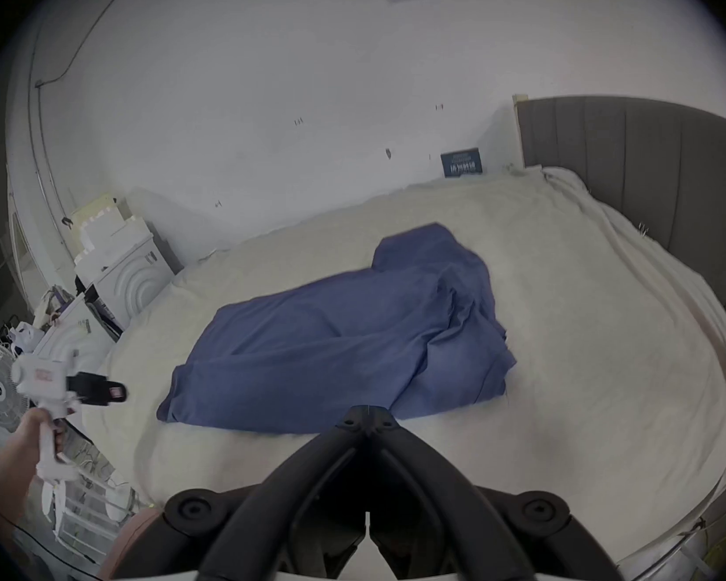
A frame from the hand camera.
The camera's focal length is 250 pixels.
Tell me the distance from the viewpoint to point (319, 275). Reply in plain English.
Looking through the camera, point (319, 275) is about 57.8 cm away.
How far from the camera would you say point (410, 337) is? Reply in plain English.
Point (410, 337) sits 32.3 cm from the camera.
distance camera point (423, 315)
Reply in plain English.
Point (423, 315) has a depth from the camera of 34.6 cm.
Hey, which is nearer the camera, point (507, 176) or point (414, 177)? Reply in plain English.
Looking at point (507, 176) and point (414, 177), the camera sits closer to point (507, 176).
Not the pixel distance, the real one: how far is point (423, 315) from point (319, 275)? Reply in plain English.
As the crow flies, point (423, 315) to point (319, 275) is 30.6 cm.
